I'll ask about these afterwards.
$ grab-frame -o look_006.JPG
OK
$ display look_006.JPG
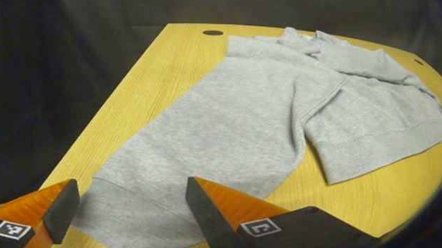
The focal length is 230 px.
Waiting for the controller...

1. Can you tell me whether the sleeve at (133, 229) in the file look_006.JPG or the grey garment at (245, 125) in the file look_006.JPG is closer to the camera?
the sleeve
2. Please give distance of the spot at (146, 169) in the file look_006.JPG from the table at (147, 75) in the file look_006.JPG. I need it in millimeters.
approximately 195mm
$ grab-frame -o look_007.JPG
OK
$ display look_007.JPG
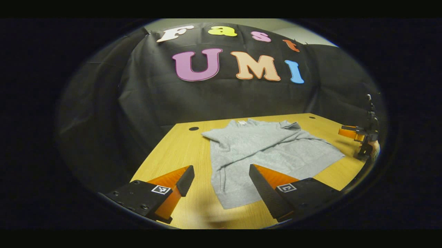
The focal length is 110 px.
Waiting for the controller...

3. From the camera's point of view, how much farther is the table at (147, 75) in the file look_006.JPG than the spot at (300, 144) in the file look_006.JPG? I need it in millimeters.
approximately 98mm
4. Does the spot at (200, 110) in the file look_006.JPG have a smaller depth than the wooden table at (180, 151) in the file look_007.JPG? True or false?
true
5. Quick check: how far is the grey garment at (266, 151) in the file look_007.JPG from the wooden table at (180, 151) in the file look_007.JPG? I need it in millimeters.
approximately 294mm
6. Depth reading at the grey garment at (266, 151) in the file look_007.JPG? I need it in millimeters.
approximately 315mm
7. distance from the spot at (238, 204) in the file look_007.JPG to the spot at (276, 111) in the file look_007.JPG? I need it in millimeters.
approximately 774mm
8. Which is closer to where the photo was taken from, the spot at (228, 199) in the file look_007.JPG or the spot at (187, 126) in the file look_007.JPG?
the spot at (228, 199) in the file look_007.JPG
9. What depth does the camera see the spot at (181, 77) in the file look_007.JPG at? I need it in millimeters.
approximately 558mm
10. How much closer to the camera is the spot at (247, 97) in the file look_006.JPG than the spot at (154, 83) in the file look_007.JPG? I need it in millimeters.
258mm
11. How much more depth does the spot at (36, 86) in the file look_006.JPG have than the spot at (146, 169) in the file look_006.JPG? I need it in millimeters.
approximately 274mm
